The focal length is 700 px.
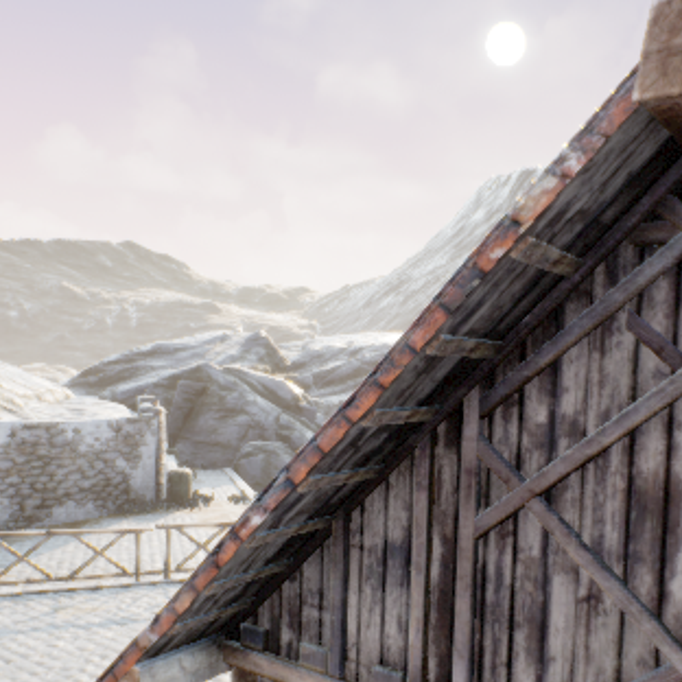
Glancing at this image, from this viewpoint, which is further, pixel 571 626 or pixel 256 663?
pixel 256 663

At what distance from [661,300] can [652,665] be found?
1544mm

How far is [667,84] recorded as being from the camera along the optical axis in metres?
2.20

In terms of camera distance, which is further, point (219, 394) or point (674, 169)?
point (219, 394)

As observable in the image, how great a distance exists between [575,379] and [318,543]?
173 cm

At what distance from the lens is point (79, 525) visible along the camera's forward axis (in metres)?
20.5

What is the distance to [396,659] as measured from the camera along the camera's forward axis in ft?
11.6

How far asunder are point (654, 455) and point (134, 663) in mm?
2943

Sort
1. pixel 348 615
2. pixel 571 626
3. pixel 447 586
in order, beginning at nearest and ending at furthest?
1. pixel 571 626
2. pixel 447 586
3. pixel 348 615

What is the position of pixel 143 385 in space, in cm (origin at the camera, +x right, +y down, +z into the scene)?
(-975, 242, 3642)

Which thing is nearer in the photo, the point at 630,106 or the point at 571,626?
the point at 630,106

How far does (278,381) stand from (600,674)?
3276 cm

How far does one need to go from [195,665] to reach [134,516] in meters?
18.7

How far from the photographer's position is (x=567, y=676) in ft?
9.68

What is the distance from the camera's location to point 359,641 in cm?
369

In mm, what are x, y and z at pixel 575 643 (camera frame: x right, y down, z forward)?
(1059, 1364, 2936)

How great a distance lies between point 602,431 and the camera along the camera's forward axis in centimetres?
289

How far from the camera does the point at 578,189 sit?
8.15 ft

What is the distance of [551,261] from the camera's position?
2.77 m

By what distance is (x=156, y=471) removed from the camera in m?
23.2

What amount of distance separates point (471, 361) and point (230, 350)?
124 ft

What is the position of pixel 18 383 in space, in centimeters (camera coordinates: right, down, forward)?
(-1453, 213, 3380)

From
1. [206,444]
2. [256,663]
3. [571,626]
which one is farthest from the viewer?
[206,444]
